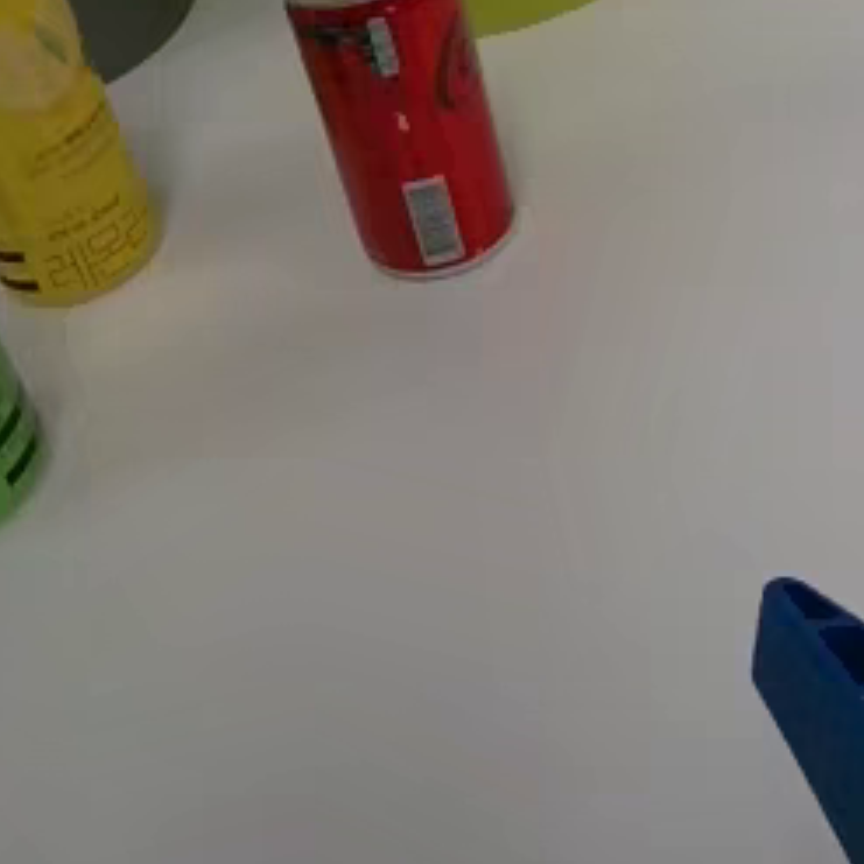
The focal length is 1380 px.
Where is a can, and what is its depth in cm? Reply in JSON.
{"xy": [404, 99], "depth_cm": 40.6}
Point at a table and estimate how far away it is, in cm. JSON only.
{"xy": [466, 792], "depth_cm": 29.8}
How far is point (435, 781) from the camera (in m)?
0.30
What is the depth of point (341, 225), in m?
0.49
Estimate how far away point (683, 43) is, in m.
0.52
